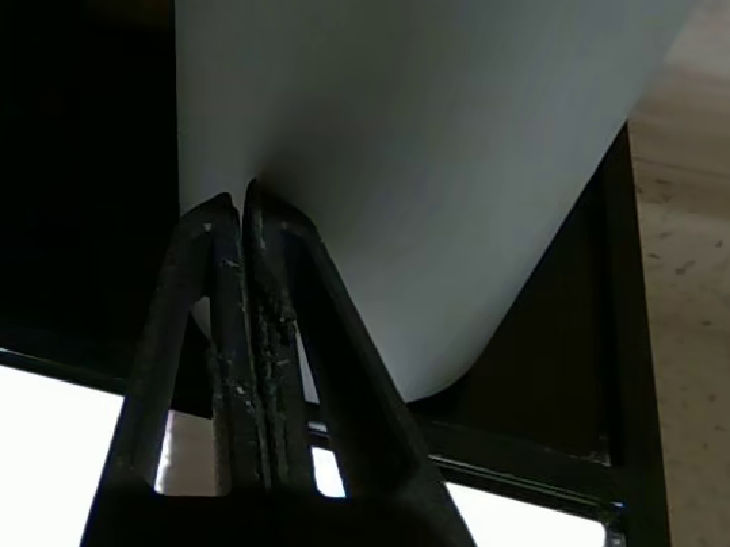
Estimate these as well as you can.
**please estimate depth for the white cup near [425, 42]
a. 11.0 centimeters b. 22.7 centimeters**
a

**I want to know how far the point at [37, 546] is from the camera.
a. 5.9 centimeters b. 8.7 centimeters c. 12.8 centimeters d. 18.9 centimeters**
c

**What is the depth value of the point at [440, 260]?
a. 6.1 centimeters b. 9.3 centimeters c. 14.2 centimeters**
c

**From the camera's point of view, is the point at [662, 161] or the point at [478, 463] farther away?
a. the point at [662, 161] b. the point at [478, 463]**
a

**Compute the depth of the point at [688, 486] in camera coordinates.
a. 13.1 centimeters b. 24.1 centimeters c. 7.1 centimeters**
b

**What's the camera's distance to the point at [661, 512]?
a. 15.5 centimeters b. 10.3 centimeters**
a

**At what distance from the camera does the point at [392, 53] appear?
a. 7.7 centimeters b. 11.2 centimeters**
b

